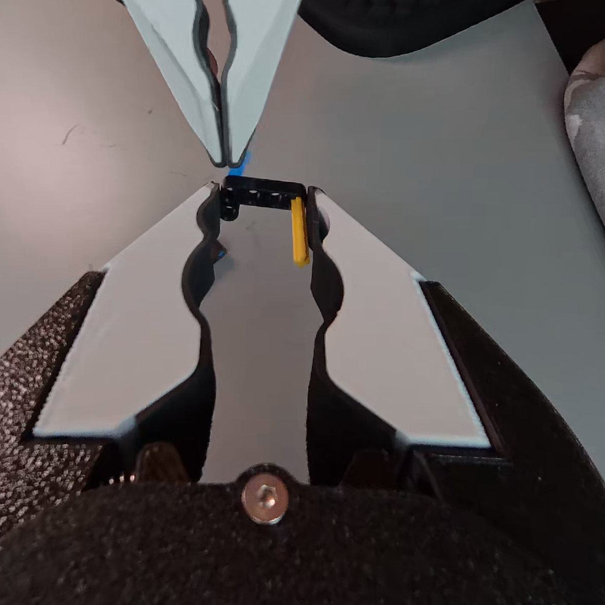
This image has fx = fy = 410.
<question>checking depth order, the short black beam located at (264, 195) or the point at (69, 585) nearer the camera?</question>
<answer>the point at (69, 585)</answer>
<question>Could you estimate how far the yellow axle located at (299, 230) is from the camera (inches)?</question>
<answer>around 5 in</answer>
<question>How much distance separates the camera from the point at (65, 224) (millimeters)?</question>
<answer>around 212 mm</answer>
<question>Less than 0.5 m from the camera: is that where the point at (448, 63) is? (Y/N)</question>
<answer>Y</answer>
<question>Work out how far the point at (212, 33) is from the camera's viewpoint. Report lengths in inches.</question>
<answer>around 11 in</answer>
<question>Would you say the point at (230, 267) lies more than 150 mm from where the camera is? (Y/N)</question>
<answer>Y</answer>
